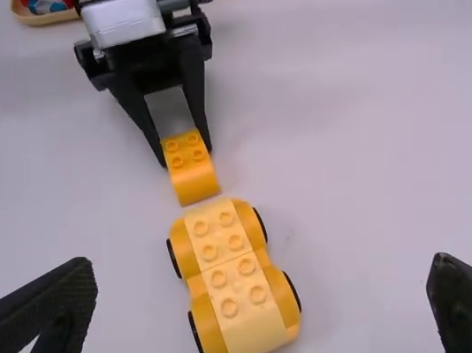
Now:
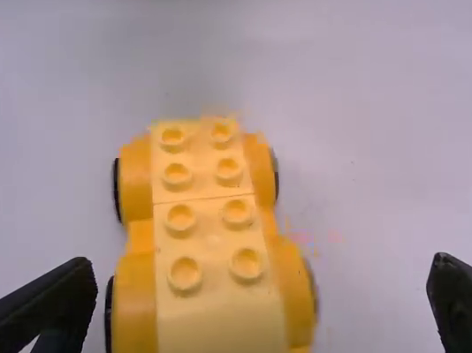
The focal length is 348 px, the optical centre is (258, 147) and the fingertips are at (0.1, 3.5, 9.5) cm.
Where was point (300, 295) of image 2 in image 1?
[287, 299]
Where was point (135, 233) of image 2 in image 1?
[192, 284]
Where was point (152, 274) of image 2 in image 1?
[212, 310]
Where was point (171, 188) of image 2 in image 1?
[207, 260]
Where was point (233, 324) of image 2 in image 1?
[257, 324]
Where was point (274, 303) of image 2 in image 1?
[274, 309]
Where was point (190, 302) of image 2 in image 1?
[234, 319]
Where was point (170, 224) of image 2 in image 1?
[213, 283]
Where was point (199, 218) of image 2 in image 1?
[227, 275]
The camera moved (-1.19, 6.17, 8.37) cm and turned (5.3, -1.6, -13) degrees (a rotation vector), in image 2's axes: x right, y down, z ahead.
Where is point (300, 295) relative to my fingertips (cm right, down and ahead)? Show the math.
In image 1: (287, 299)
Lens distortion: small
Corrected for the turn = (287, 299) rotated by (-5.3, 1.6, 13) degrees = (258, 343)
Disparity in y = 343 − 295 = 48 px
Pixels from centre = 343 − 147 = 196 px
Depth = (focal length × move down − pixels from centre × move ahead) ÷ disparity = (348 × 6.17 − 196 × 8.37) ÷ 48 = (2147.16 − 1640.52) ÷ 48 = 506.64 ÷ 48 = 10.6 cm
Right of the camera = (x − centre x) × depth ÷ focal length = (300 − 258) × 10.6 ÷ 348 = 1.3 cm
Down from the camera = (y − centre y) × depth ÷ focal length = (295 − 147) × 10.6 ÷ 348 = 4.5 cm
From the fingertips = (right, down, depth) − fingertips = (1.3, 4.5, 10.6) − (0.1, 3.5, 9.5) = (1.2, 1.0, 1.1) cm
Is that point where the fingertips would close? maybe
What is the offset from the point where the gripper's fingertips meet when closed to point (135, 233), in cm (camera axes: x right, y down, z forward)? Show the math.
In image 1: (192, 284)
Lens distortion: small
Corrected for the turn = (192, 284) rotated by (-5.3, 1.6, 13) degrees = (166, 303)
Disparity in y = 303 − 233 = 70 px
Pixels from centre = 303 − 147 = 156 px
Depth = (focal length × move down − pixels from centre × move ahead) ÷ disparity = (348 × 6.17 − 156 × 8.37) ÷ 70 = (2147.16 − 1305.72) ÷ 70 = 841.44 ÷ 70 = 12.0 cm
Right of the camera = (x − centre x) × depth ÷ focal length = (135 − 258) × 12.0 ÷ 348 = -4.2 cm
Down from the camera = (y − centre y) × depth ÷ focal length = (233 − 147) × 12.0 ÷ 348 = 3.0 cm
From the fingertips = (right, down, depth) − fingertips = (-4.2, 3.0, 12.0) − (0.1, 3.5, 9.5) = (-4.3, -0.5, 2.5) cm
Is that point where the fingertips would close? no
